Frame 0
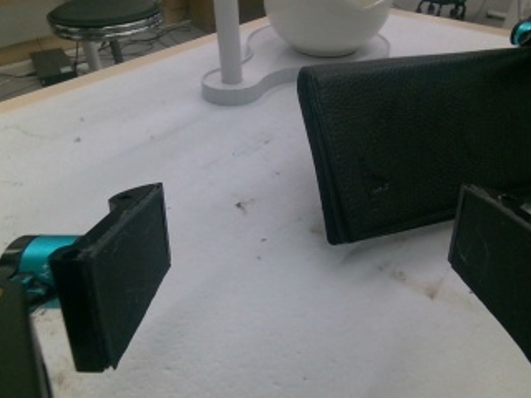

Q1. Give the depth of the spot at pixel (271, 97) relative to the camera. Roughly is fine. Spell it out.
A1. Thirty-four centimetres

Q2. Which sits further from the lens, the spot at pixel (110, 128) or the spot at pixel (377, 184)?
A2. The spot at pixel (110, 128)

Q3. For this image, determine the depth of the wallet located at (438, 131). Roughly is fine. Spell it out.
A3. Twenty-one centimetres

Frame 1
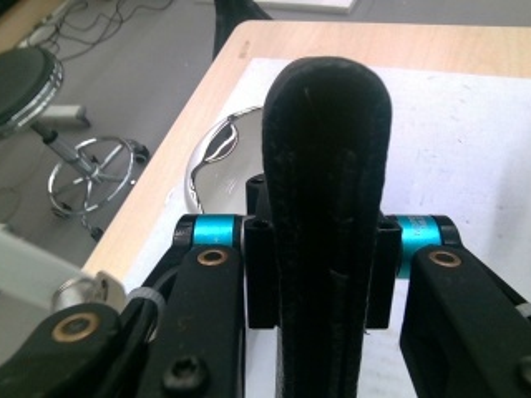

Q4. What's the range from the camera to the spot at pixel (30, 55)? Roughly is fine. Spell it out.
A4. Ninety-four centimetres

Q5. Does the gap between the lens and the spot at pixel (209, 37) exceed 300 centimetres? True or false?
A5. False

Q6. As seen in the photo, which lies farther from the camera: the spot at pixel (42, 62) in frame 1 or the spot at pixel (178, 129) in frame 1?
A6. The spot at pixel (42, 62) in frame 1

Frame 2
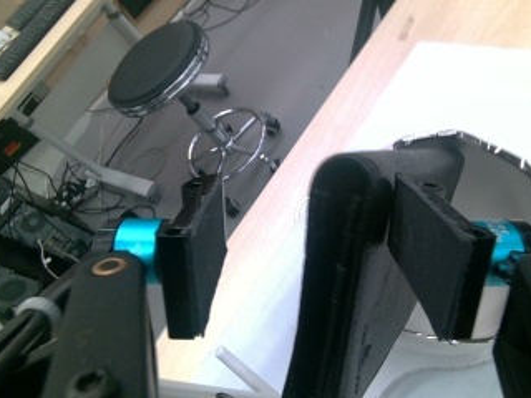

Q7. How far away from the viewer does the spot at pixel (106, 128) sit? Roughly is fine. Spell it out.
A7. One hundred ninety-eight centimetres

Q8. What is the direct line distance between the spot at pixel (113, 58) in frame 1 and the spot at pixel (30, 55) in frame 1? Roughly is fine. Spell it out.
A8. Ninety-five centimetres

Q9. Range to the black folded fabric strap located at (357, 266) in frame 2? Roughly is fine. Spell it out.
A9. Nine centimetres

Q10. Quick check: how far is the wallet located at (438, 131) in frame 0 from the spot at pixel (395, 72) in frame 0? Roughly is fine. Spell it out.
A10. Four centimetres

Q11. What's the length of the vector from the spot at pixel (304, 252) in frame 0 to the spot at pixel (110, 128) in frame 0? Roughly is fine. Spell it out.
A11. Twenty centimetres

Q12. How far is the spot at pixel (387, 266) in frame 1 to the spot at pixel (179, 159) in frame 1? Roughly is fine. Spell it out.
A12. Forty-two centimetres

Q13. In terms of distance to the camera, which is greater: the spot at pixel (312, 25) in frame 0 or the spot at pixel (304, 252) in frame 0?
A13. The spot at pixel (312, 25) in frame 0

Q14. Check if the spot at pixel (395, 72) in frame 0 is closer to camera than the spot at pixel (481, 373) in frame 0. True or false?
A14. False

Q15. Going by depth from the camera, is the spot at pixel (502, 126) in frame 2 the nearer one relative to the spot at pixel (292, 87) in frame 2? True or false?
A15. True

